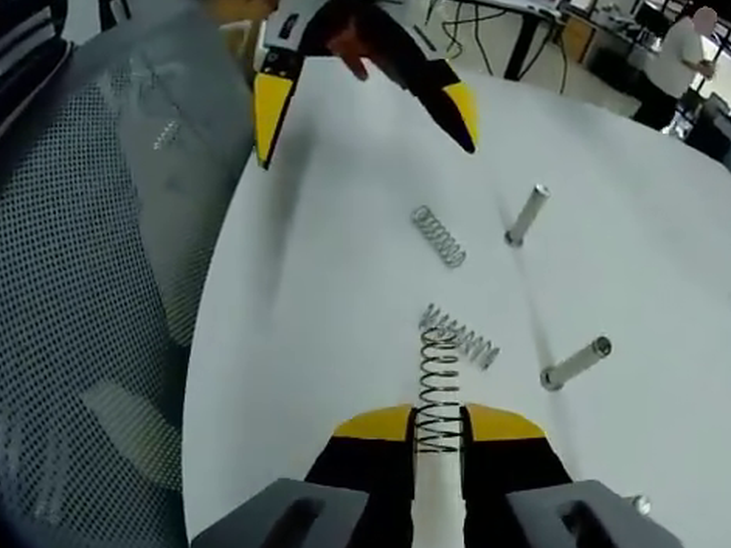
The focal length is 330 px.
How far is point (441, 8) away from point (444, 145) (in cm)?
75.9

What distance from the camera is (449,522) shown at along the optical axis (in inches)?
5.23

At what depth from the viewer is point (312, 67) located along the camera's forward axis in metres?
0.435

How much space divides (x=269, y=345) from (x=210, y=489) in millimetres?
96

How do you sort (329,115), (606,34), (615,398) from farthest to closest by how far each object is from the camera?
(606,34), (329,115), (615,398)

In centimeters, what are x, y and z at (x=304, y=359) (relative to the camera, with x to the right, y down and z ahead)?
(-3.6, 4.9, 18.6)

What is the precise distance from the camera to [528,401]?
172 mm

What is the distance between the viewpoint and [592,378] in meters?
0.178

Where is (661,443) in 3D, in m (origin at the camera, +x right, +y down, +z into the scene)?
(0.208, 0.131, 0.142)

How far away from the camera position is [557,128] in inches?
15.17

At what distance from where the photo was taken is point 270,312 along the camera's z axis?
0.202 m

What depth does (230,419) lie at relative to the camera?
16.2 cm

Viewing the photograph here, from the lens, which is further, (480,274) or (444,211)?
(444,211)

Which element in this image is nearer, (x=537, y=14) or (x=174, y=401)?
(x=174, y=401)

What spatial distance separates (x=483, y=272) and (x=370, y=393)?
4.70 inches

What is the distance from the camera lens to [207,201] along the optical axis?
0.853ft

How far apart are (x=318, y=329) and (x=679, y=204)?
53.2 centimetres

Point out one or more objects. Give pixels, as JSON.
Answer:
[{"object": "coiled steel wire spring", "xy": [441, 370]}]
